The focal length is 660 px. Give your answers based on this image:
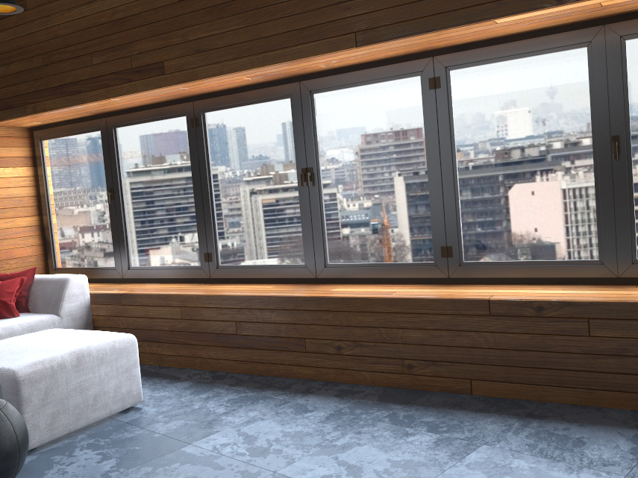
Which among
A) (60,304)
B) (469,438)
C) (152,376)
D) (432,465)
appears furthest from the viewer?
(60,304)

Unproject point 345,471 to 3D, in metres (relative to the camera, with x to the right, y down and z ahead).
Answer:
(0.11, 0.97, 2.77)

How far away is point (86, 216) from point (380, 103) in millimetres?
2947

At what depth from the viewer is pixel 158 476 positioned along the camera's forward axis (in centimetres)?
288

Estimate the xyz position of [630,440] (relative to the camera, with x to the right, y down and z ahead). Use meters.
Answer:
(1.34, 0.86, 2.84)

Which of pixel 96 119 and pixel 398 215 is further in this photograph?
pixel 96 119

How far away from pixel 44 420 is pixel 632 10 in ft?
11.9

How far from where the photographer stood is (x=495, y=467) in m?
2.69

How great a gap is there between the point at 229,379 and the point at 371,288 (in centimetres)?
111

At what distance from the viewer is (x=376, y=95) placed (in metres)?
4.21

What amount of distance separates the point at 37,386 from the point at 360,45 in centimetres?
248

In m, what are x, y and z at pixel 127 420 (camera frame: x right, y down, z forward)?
(-1.06, 1.00, 3.67)

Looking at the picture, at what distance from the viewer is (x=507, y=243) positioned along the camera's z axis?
3.87m

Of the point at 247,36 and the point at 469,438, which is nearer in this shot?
the point at 469,438

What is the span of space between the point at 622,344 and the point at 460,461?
3.40ft

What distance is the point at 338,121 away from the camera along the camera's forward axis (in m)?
4.37

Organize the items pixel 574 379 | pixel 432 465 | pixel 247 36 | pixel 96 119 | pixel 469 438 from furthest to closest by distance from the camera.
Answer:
1. pixel 96 119
2. pixel 247 36
3. pixel 574 379
4. pixel 469 438
5. pixel 432 465

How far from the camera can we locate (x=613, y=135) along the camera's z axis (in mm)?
3496

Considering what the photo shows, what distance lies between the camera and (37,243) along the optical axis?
603 centimetres

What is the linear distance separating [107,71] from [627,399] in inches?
155

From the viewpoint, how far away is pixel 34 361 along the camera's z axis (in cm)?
335

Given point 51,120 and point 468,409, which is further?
point 51,120

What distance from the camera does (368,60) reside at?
4.13 m
